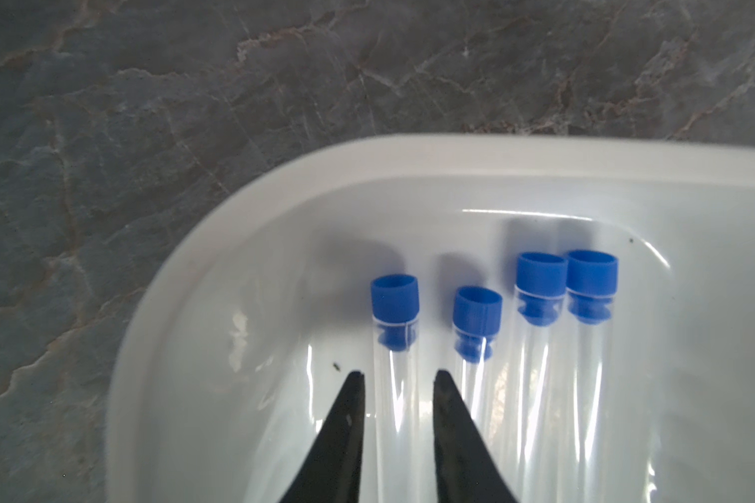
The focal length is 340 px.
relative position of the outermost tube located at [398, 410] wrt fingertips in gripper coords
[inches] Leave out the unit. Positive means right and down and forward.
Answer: (0.0, 1.1, 0.5)
